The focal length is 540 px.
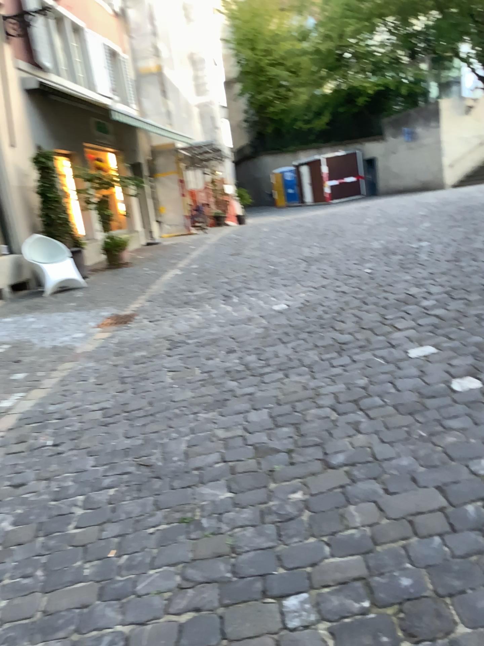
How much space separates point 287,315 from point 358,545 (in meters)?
2.89

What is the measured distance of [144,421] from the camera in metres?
3.09

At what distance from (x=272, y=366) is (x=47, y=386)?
175 centimetres

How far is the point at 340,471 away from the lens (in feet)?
7.17

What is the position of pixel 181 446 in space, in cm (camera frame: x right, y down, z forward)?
(-30, 66, 270)

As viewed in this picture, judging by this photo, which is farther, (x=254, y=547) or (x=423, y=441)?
(x=423, y=441)

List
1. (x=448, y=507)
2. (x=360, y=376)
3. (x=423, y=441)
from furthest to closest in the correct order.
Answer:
(x=360, y=376) > (x=423, y=441) > (x=448, y=507)

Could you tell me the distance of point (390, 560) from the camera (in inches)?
66.0

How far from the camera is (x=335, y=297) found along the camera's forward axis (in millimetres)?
4789

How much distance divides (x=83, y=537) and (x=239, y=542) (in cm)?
67

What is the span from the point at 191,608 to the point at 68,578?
1.77 ft

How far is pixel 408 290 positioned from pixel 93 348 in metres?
2.78

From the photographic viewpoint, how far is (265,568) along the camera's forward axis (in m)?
1.77

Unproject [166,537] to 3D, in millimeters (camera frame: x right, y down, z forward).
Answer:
(-283, 840, 2031)

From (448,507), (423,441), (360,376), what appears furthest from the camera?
(360,376)

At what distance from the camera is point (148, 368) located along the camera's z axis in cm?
397

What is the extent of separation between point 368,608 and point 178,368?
248 cm

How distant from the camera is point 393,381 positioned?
9.51ft

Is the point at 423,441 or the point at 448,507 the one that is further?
the point at 423,441

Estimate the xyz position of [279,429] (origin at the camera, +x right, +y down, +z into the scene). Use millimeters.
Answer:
(194, 561, 2658)

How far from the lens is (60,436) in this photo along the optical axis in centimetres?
313

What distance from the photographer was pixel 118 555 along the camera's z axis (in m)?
1.99
